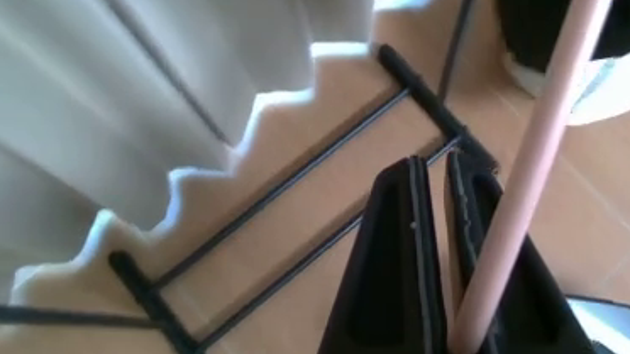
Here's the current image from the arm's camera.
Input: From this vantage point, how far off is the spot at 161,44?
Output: 0.85 meters
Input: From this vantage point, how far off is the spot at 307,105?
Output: 1.35 meters
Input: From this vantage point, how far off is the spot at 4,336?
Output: 1.27 meters
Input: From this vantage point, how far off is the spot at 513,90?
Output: 1.32 meters
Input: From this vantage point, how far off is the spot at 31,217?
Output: 0.99 meters
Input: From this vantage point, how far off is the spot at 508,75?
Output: 1.32 meters
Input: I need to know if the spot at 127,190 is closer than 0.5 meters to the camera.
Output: nope
